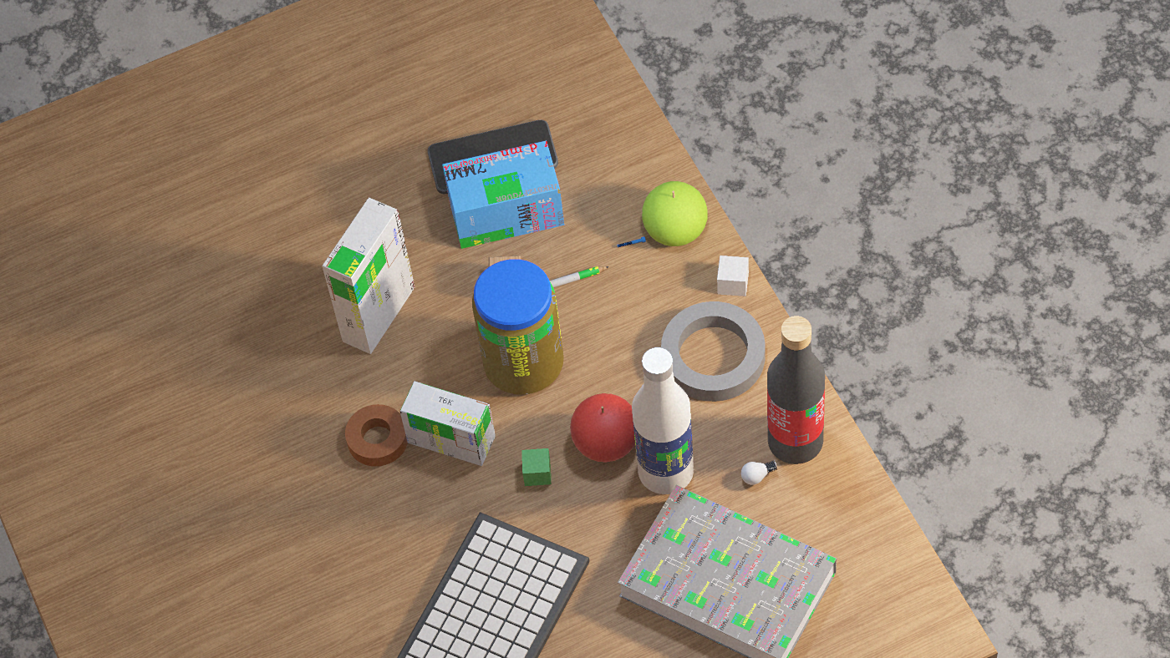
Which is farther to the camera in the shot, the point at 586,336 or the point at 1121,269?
the point at 1121,269

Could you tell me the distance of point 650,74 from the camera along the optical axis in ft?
13.60

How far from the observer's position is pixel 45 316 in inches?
120.20

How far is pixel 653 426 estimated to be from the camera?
9.073ft

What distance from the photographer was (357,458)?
2924mm

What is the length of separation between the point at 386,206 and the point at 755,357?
0.43 meters

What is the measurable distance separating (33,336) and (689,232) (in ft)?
2.45

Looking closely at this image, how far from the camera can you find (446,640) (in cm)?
279.5

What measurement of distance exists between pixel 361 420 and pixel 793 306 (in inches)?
44.44

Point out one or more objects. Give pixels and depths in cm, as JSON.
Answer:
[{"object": "cube", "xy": [733, 275], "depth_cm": 298.6}]

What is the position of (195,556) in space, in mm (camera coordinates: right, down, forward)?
(-415, 243, 2883)

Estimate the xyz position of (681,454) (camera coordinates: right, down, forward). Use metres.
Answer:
(0.101, 0.131, 2.824)

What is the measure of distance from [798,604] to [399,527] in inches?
17.26

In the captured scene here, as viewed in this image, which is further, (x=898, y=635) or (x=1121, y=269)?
(x=1121, y=269)

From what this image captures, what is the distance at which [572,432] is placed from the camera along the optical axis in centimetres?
288.0

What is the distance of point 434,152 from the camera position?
3.13 m

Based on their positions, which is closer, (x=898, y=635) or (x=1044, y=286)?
(x=898, y=635)

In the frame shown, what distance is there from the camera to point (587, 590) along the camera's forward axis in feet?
9.29
